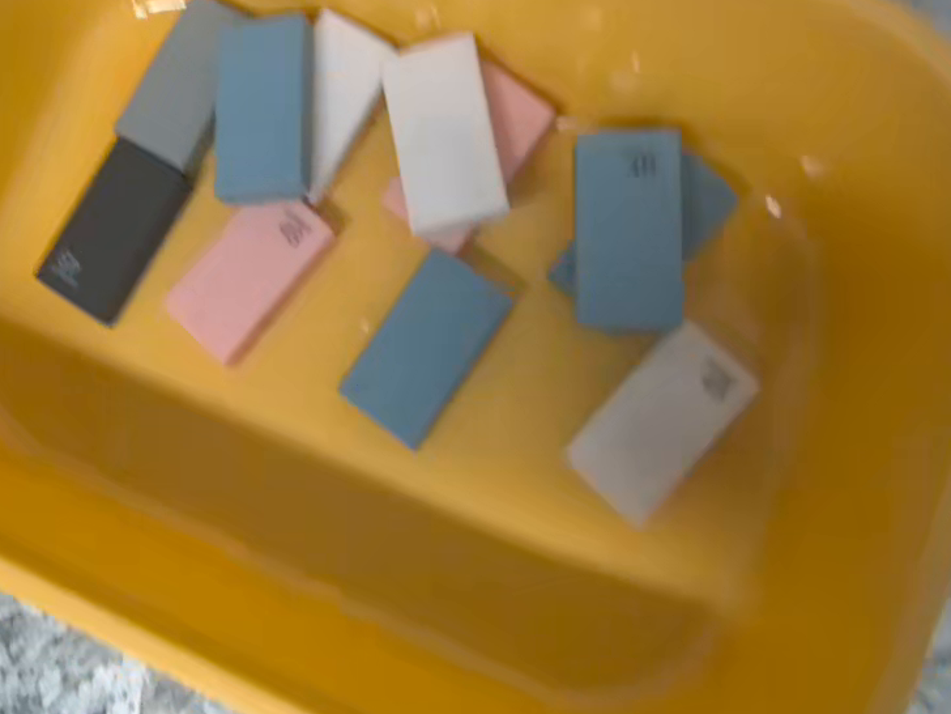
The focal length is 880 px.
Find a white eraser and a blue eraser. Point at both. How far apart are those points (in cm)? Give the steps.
White eraser: pixel (681, 399), depth ≈ 21.4 cm
Blue eraser: pixel (446, 317), depth ≈ 22.5 cm
Offset across the image ≈ 6.0 cm
Depth offset = 22.5 - 21.4 = 1.1 cm
Total distance = √(offset across the image² + depth offset²) = √(6.0² + 1.1²) = 6.1 cm
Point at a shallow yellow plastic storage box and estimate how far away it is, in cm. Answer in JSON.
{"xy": [559, 671], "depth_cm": 21.8}
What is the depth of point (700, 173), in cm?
22.0
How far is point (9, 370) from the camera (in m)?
0.252
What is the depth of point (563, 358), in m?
0.228
